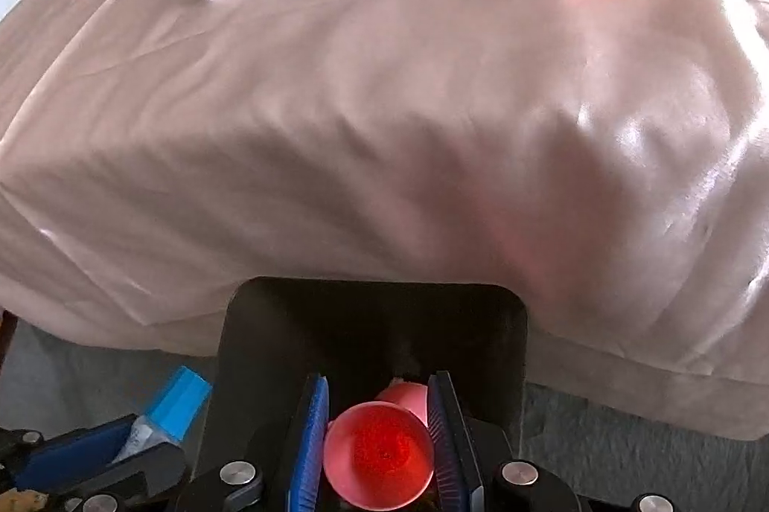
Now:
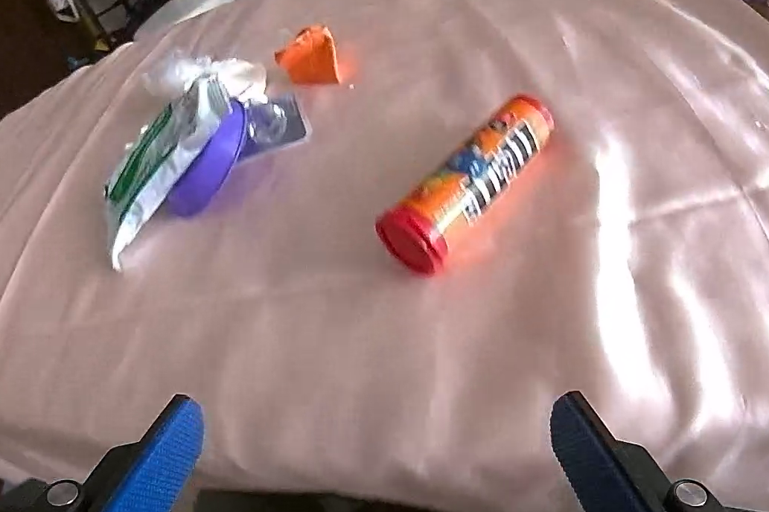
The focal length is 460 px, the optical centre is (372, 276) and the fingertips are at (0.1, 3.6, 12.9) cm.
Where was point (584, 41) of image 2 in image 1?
out of view
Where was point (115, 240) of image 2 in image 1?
out of view
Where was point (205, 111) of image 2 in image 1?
out of view
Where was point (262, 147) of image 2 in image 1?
out of view
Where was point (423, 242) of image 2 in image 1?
out of view
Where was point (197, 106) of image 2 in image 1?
out of view
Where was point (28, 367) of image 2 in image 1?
[77, 100]
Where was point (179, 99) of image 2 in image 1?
out of view
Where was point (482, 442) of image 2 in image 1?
[646, 98]
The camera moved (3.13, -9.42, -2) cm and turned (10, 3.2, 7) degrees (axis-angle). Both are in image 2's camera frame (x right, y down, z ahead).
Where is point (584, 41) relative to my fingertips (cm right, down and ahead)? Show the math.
Same point in image 1: out of view, so can't triangulate
Estimated depth ≈ 24.9 cm
Right of the camera ≈ 13.9 cm
Down from the camera ≈ -15.4 cm
From the fingertips = (right, down, depth) - fingertips = (13.9, -15.4, 24.9) - (0.1, 3.6, 12.9) = (13.8, -19.0, 12.0) cm
Between the fingers? no
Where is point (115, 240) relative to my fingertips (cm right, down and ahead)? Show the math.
Same point in image 1: out of view, so can't triangulate
Estimated depth ≈ 23.2 cm
Right of the camera ≈ -14.6 cm
Down from the camera ≈ -2.0 cm
From the fingertips = (right, down, depth) - fingertips = (-14.6, -2.0, 23.2) - (0.1, 3.6, 12.9) = (-14.7, -5.6, 10.3) cm
Between the fingers? no
